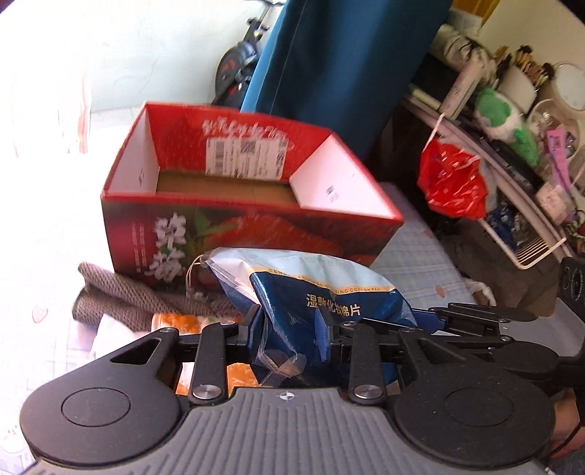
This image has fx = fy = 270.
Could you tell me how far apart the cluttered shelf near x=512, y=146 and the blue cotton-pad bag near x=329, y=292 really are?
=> approximately 24.3 inches
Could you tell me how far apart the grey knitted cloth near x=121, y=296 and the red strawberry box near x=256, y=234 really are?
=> approximately 5.6 inches
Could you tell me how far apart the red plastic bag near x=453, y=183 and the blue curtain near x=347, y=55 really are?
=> approximately 11.8 inches
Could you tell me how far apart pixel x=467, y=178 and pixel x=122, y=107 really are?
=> approximately 80.4 inches
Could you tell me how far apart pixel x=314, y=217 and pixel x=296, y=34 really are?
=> approximately 13.6 inches
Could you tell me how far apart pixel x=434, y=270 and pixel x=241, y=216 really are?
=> approximately 16.5 inches
